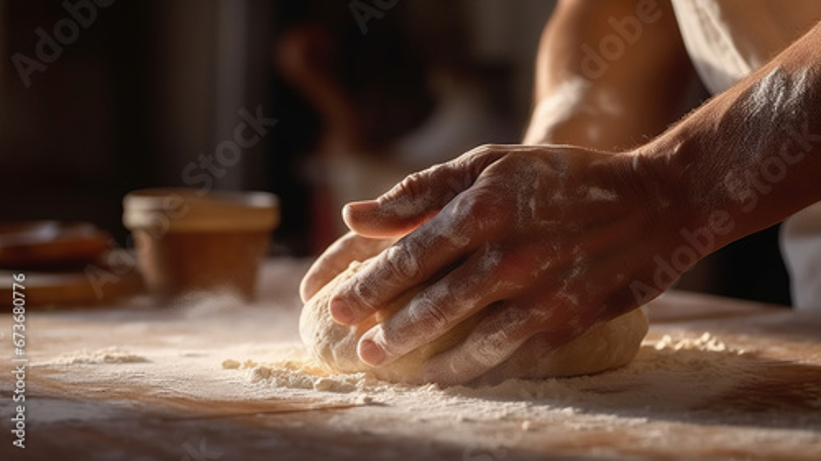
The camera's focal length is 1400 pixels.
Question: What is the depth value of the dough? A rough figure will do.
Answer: approx. 76 cm

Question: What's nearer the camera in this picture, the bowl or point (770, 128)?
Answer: point (770, 128)

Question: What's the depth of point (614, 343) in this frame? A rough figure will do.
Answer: approx. 78 cm

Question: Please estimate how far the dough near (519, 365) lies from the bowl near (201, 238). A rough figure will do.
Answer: approx. 38 cm

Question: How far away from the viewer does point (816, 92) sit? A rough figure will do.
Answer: approx. 74 cm

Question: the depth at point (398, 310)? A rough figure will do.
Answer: approx. 76 cm

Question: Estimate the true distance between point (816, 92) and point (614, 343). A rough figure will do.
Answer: approx. 17 cm

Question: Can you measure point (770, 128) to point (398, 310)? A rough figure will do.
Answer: approx. 22 cm

